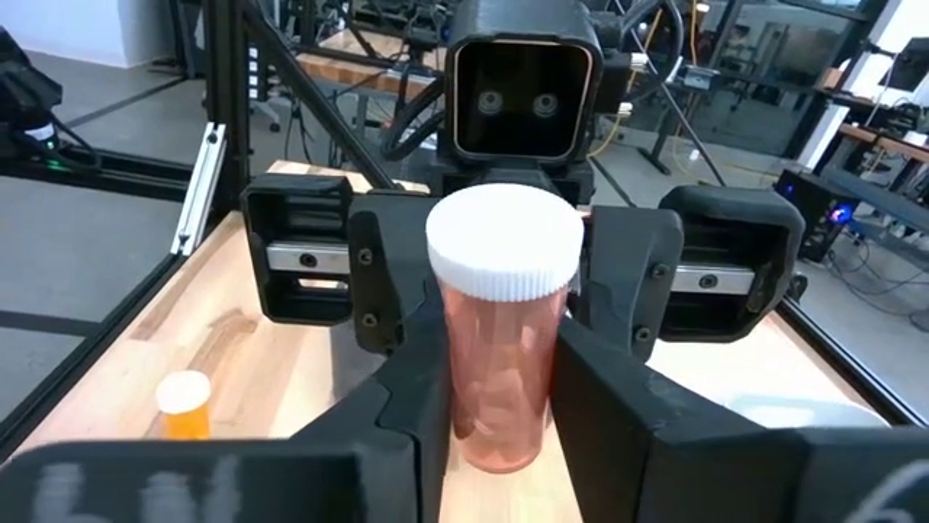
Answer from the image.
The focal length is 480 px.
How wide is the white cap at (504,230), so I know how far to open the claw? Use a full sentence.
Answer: Side to side, the width of the white cap at (504,230) is about 25 mm.
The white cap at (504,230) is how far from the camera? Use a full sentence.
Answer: The white cap at (504,230) has a depth from the camera of 80 mm.
